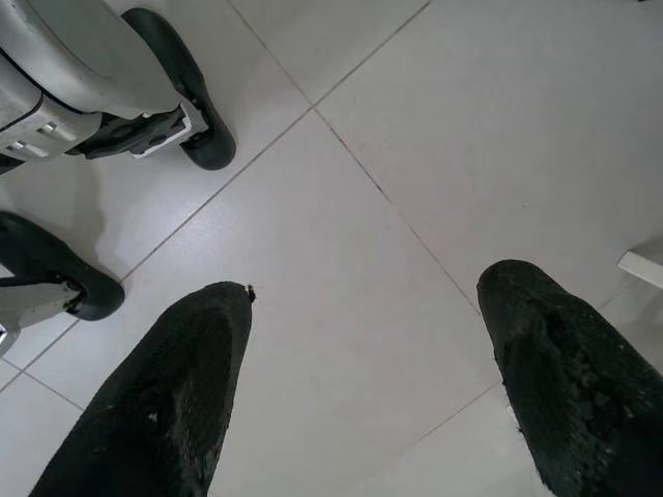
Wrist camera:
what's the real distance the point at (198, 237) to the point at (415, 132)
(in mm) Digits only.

354

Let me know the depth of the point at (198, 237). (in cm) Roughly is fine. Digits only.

62

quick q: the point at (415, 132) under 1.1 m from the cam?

yes

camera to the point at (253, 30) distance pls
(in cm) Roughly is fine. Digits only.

54

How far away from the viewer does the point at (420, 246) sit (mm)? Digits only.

675

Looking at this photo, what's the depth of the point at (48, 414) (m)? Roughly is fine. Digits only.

0.67

